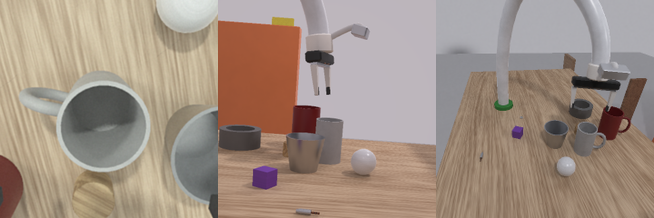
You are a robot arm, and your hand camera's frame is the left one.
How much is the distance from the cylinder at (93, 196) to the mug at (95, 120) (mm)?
75
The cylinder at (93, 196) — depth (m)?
0.289
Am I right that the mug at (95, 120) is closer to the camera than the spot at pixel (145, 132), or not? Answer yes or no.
no
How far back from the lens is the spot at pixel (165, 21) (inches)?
10.3
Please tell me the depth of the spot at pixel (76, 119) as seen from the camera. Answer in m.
0.301
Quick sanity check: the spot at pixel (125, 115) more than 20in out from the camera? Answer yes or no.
no
